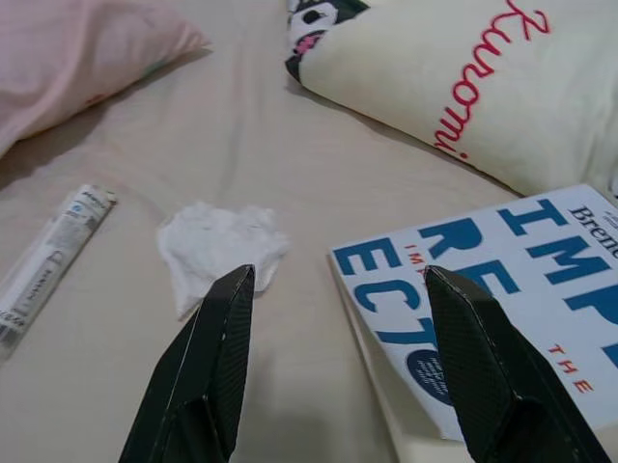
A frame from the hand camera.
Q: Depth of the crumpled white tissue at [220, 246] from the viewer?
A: 285 millimetres
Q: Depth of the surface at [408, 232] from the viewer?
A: 284 millimetres
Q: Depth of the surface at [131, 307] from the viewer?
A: 264 millimetres
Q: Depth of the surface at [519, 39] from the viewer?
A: 310 millimetres
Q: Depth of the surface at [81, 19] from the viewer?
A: 352 millimetres
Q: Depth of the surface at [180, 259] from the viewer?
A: 282 millimetres
